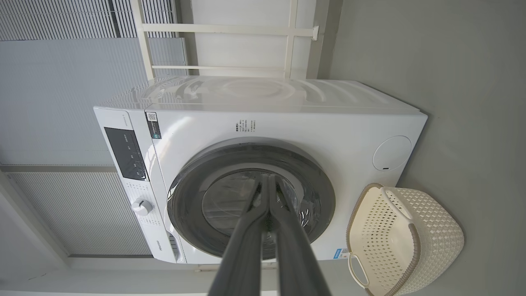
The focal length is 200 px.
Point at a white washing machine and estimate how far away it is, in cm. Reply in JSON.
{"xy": [201, 132], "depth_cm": 44.9}
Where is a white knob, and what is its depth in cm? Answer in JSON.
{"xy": [141, 206], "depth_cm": 53.8}
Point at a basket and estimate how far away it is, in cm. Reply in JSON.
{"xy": [422, 241], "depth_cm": 33.9}
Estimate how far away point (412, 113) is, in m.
0.463
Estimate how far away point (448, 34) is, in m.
0.418
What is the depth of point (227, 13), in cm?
101.7
